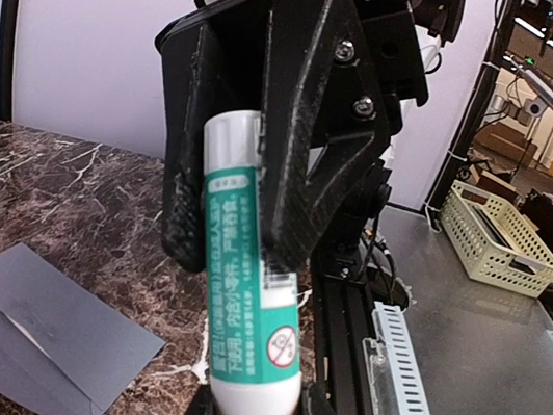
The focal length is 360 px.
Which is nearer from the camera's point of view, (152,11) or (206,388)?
(206,388)

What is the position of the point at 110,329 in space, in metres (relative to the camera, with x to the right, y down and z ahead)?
(-0.154, 0.115, 0.297)

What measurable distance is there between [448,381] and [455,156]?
481mm

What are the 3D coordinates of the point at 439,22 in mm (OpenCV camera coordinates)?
(209, -232, 379)

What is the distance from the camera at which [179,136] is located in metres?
0.091

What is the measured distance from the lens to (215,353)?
79 millimetres

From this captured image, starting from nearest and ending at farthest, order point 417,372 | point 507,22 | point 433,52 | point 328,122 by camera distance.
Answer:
point 328,122 → point 417,372 → point 433,52 → point 507,22

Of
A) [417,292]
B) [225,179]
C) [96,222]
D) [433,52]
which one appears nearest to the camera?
[225,179]

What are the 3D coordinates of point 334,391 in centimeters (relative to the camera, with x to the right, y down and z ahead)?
(5.8, 17.8, 31.3)

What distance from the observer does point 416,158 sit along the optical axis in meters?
0.707

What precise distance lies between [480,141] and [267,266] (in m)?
5.184

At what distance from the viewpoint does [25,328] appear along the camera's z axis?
0.846 feet

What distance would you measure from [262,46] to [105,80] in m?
0.676

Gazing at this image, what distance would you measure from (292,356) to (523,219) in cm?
83.0

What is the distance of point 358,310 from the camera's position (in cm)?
42.5

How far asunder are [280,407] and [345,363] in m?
0.303

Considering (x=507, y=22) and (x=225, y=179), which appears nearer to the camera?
(x=225, y=179)

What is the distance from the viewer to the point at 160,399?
0.840 feet

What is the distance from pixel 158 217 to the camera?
0.479 metres

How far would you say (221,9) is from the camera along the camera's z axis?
0.106 m

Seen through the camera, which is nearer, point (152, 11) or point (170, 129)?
point (170, 129)

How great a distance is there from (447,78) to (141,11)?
0.610 metres

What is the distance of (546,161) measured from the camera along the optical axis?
4.172m
